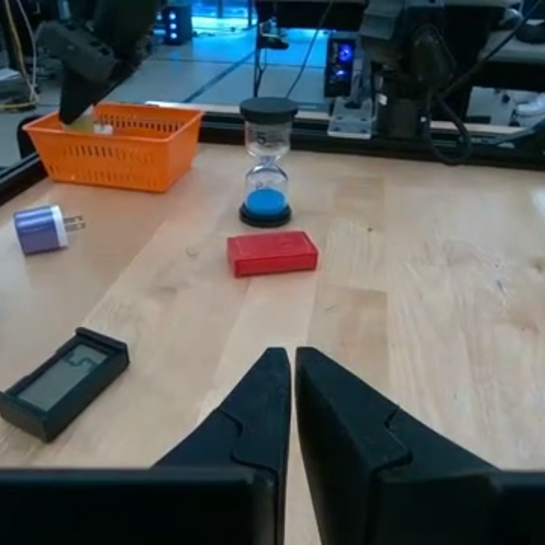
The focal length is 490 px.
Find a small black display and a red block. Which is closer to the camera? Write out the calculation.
Small black display: pixel (52, 394), depth ≈ 24.2 cm
Red block: pixel (274, 252), depth ≈ 35.6 cm
Depths: 24.2 < 35.6
Answer: small black display
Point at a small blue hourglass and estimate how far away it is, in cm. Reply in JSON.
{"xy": [267, 112], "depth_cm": 37.0}
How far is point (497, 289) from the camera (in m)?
0.34
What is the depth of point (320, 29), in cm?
90.9
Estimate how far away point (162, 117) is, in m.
0.53
